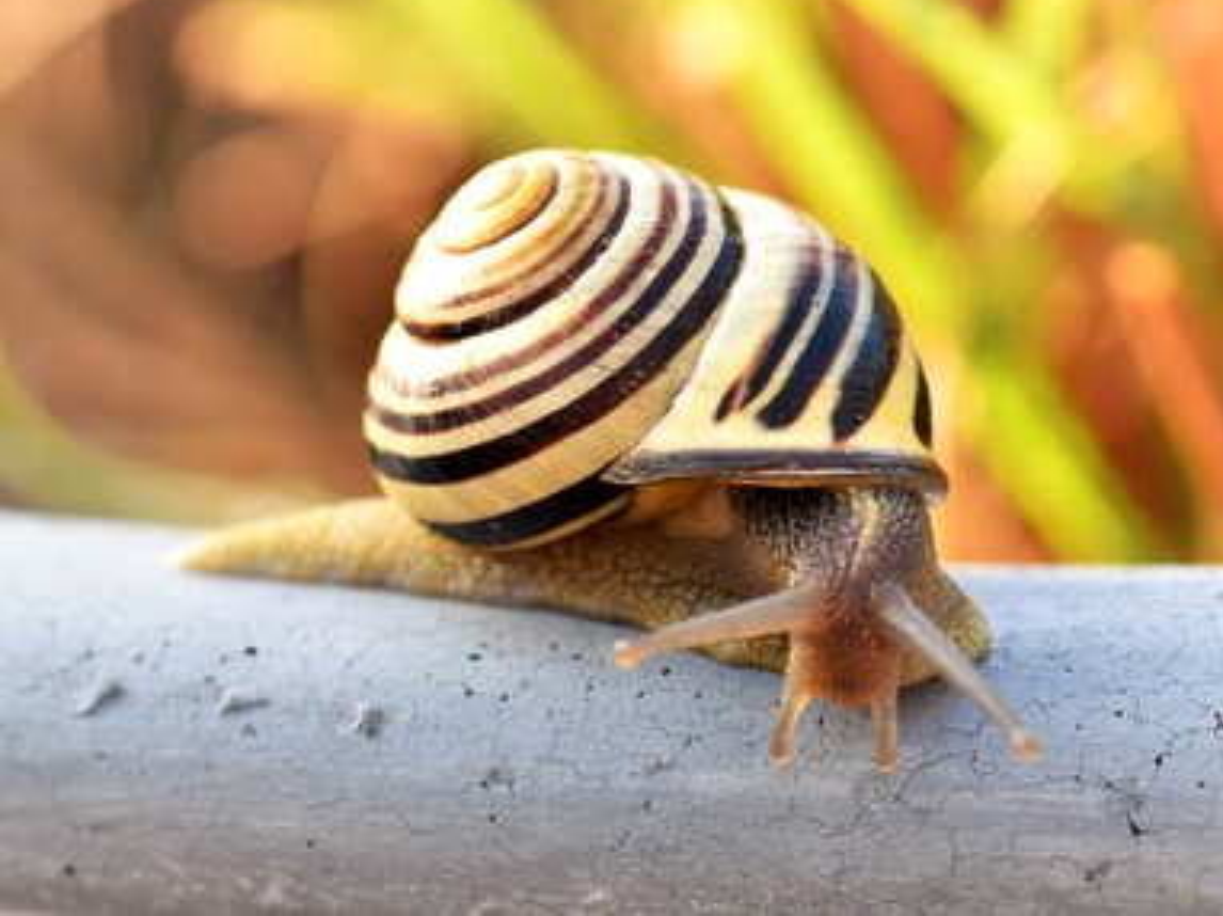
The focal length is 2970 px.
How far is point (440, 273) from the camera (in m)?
0.11
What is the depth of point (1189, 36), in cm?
14.6
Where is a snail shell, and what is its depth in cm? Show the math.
Location: (629, 350)
Endpoints: (379, 357), (910, 350)
Size in the image = √((910 - 379)² + (357 - 350)²) = 531 px
Real size ≈ 1.9 cm
Distance from the camera = focal length · real size / size in the image = 2970 · 1.9 / 531 = 10.6 cm
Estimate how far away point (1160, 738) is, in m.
0.10
